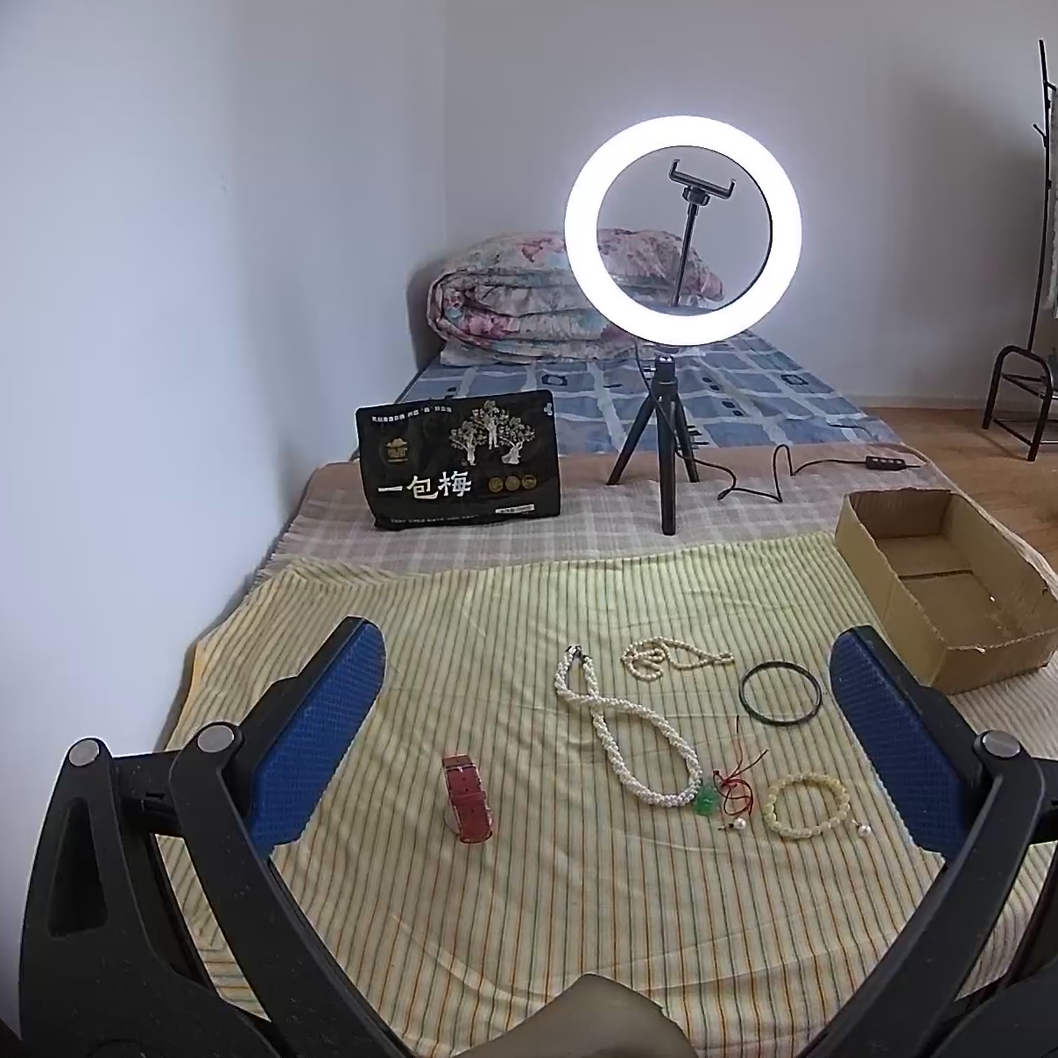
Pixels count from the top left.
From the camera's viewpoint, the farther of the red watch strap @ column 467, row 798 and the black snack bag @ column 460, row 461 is the black snack bag.
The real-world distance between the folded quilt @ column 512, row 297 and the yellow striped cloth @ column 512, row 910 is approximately 124.2 centimeters.
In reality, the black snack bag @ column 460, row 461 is 14.8 centimeters wide.
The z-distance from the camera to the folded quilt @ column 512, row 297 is 126.0 centimeters.
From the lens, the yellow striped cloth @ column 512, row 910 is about 24.1 centimeters away.
